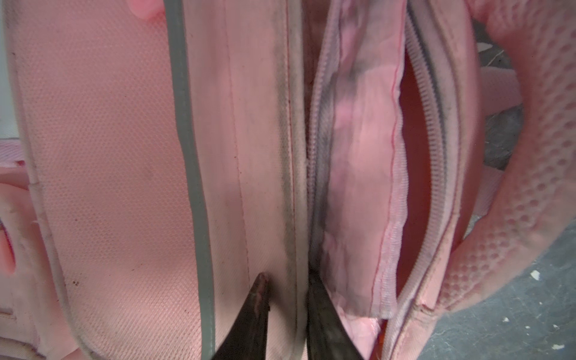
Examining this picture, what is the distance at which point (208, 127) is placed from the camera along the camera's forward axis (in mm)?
92

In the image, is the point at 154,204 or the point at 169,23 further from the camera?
the point at 154,204

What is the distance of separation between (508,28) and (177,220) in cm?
15.5

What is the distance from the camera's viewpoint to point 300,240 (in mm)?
90

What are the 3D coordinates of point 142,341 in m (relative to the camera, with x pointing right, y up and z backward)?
(-0.088, -0.096, -0.122)

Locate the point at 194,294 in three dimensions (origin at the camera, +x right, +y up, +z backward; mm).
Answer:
(-55, -67, -119)

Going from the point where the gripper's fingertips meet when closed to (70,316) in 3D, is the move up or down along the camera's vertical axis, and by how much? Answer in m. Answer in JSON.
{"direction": "down", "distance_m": 0.032}

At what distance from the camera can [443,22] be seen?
6.5 cm

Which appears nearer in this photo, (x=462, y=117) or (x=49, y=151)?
(x=462, y=117)

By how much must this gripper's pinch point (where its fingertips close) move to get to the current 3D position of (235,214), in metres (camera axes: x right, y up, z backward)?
(-0.026, 0.032, -0.004)

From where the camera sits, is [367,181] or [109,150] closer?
[367,181]

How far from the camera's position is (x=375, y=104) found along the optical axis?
0.236ft

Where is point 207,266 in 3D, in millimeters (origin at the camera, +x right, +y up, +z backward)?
(-43, -47, -109)

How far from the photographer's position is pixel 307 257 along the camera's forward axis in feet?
0.304

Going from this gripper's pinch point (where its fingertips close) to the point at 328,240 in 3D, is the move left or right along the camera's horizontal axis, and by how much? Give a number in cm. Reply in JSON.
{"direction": "right", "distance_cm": 1.9}

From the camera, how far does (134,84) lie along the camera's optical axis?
9.7cm

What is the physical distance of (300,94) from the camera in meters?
0.077

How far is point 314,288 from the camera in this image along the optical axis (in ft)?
0.273

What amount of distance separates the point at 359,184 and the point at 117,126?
118 mm

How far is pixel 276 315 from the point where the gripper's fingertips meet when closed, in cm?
1.3

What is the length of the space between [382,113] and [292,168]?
1.53 inches

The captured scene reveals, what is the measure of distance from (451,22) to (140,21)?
124mm

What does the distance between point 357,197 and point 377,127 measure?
28 millimetres

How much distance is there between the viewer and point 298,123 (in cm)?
8.0

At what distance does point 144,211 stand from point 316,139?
3.87 inches
